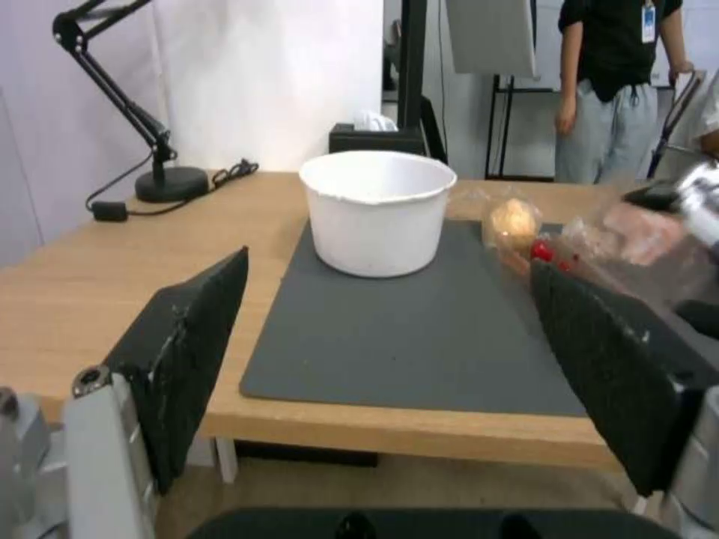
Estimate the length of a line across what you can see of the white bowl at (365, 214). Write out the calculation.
Actual size ~ 18.1 cm
Endpoints: (310, 214), (443, 214)
Size in the image = 443 - 310 = 133 px
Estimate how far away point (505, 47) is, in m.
1.74
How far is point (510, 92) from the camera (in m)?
2.08
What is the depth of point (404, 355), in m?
0.38
